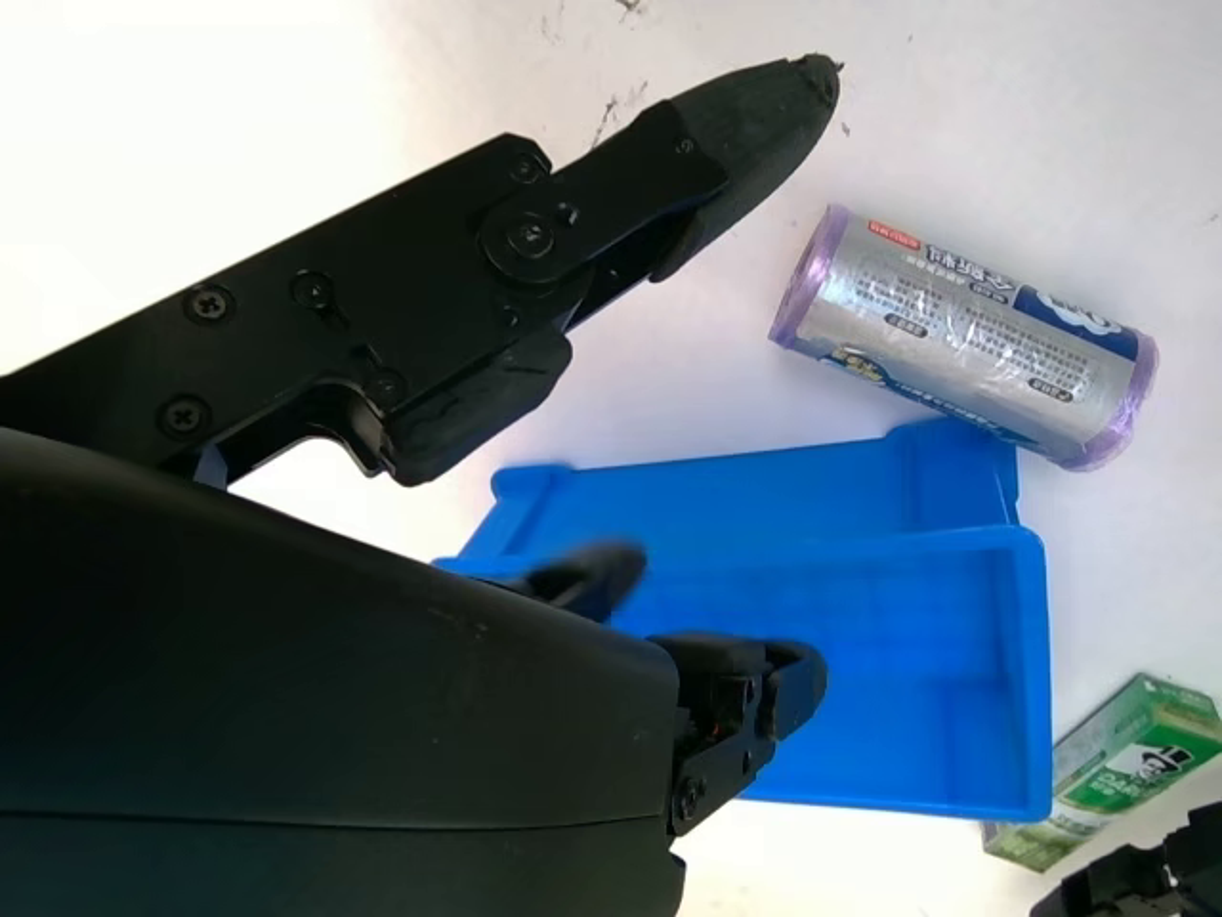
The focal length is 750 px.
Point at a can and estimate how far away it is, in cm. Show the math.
Pixel: (963, 335)
Edge pixels: (938, 410), (996, 274)
Size in pixels = √((996 - 938)² + (410 - 274)²) = 148 px
Actual size ≈ 4.7 cm
Distance = focal length · actual size / size in pixels = 750 · 4.7 / 148 = 23.8 cm
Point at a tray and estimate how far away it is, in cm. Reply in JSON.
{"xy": [858, 631], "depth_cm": 37.8}
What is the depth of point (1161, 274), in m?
0.247
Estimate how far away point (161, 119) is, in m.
0.311
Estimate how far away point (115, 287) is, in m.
0.377
